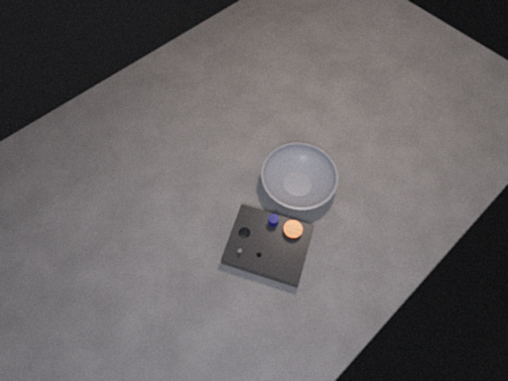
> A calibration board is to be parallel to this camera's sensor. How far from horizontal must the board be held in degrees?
27°
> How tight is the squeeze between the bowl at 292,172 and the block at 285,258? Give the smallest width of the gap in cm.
1.5 centimetres
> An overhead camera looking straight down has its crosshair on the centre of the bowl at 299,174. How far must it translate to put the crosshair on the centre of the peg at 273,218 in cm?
9.9 centimetres
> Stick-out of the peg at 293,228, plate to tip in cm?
1.2 centimetres
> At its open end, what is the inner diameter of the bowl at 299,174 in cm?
13.0 centimetres
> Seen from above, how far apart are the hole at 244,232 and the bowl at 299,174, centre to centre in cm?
14.4 centimetres
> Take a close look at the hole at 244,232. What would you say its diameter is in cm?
2.0 centimetres
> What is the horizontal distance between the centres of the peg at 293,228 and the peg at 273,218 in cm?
3.6 centimetres
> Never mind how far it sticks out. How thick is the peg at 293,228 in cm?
3.2 centimetres
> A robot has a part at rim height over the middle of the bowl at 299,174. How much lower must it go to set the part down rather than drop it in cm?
3.4 centimetres
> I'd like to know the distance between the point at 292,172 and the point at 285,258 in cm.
17.6 centimetres
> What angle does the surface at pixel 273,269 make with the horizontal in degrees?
0°
